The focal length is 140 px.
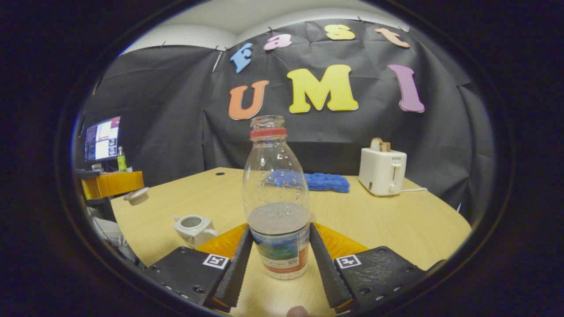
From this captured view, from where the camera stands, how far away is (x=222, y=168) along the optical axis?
3.114 ft

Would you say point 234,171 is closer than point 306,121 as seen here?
No

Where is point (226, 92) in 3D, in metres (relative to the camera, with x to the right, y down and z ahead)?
(-0.464, -0.644, 0.968)

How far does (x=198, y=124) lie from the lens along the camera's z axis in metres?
1.079

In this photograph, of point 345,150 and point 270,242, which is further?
point 345,150

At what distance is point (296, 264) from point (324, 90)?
0.766 m

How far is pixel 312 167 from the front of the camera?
72.6 centimetres

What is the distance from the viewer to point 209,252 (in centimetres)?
7.2

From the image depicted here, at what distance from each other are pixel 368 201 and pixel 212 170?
919 mm

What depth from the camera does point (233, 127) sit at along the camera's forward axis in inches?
36.46

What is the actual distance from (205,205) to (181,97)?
3.903ft

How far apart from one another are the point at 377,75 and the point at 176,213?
1060mm

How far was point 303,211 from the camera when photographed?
111 mm

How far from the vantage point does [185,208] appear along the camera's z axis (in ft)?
1.145

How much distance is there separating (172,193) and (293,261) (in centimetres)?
61.0

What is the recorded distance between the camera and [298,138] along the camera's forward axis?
2.346 feet

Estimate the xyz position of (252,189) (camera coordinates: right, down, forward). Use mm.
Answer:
(-24, 25, 107)

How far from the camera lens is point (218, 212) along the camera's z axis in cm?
34.2

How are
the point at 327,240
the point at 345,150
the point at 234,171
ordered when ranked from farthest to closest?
1. the point at 234,171
2. the point at 345,150
3. the point at 327,240

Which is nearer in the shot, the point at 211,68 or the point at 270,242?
the point at 270,242

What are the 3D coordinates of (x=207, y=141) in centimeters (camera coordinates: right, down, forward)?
(-66.3, -20.2, 110.8)

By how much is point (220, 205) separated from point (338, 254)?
395 millimetres

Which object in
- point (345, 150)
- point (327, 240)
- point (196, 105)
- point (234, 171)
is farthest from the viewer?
point (196, 105)
